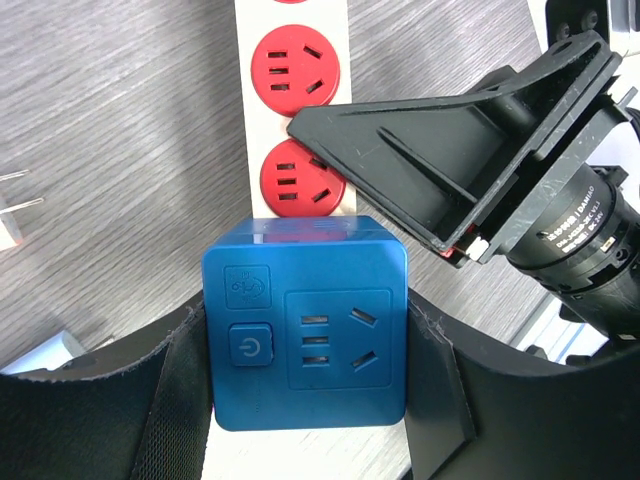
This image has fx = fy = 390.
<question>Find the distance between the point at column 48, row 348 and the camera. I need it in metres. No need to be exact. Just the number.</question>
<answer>0.17</answer>
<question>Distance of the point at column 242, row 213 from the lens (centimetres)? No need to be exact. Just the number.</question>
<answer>23</answer>
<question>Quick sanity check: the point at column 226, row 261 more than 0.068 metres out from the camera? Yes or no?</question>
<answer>Yes</answer>
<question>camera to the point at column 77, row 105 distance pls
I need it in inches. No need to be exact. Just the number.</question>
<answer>7</answer>
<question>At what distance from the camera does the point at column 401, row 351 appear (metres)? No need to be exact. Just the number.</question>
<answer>0.11</answer>
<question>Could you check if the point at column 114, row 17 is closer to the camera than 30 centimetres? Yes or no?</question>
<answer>Yes</answer>
